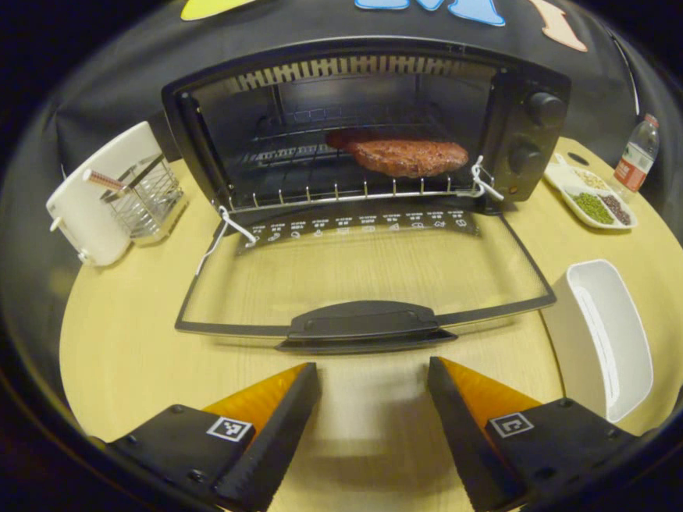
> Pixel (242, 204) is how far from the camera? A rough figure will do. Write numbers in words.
two hundred thirty-seven millimetres
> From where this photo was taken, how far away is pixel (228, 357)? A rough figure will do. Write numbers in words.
one hundred seventy millimetres
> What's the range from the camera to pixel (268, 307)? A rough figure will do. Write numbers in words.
one hundred ninety-four millimetres
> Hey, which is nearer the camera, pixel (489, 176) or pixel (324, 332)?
pixel (324, 332)
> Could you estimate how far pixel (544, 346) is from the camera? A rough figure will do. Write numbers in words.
one hundred thirty-four millimetres
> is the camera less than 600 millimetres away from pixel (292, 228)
yes
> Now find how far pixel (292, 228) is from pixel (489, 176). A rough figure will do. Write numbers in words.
one hundred ninety-seven millimetres
